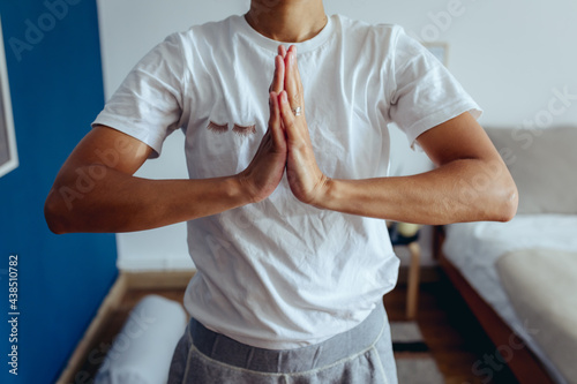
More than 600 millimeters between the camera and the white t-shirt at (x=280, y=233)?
yep
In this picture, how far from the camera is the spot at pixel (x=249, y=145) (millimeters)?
1318
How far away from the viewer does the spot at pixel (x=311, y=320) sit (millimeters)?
1335
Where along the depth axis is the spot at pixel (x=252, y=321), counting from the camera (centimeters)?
132.4
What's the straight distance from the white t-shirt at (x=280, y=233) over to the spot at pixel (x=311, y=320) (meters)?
0.170
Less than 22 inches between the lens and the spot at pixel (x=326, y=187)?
nope
